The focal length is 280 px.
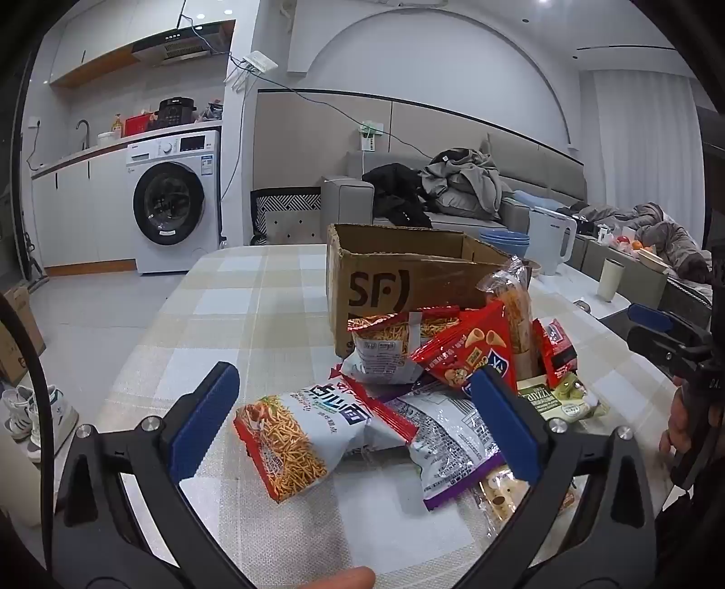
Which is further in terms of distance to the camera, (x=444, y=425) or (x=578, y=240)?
(x=578, y=240)

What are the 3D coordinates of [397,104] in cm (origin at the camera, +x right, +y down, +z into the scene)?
(44.5, -195.9, 253.6)

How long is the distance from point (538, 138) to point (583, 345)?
4146 millimetres

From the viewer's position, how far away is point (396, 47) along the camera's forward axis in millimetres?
2238

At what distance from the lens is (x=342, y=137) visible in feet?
8.50

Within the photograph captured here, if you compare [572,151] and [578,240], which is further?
[572,151]

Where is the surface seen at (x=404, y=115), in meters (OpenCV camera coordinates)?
(0.527, -1.855, 2.600)

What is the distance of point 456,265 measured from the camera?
0.30 m

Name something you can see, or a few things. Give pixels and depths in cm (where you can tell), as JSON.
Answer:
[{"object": "purple-edged bag", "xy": [448, 448], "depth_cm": 19.0}, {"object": "cup", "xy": [609, 279]}, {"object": "white noodle-snack bag", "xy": [290, 439], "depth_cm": 17.4}, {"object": "red cone-snack bag", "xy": [466, 349], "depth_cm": 23.8}, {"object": "open cardboard SF box", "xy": [408, 276], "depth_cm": 29.3}]

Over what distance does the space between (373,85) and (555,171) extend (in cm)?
292.0

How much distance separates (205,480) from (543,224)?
1.47 m

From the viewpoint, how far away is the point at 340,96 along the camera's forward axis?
2.40 m

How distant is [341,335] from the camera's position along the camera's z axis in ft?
1.02

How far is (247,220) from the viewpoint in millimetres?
2309

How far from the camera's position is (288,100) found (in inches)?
90.53

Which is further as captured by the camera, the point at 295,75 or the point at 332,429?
the point at 295,75

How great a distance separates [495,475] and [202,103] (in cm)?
285.5

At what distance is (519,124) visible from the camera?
2.89 meters
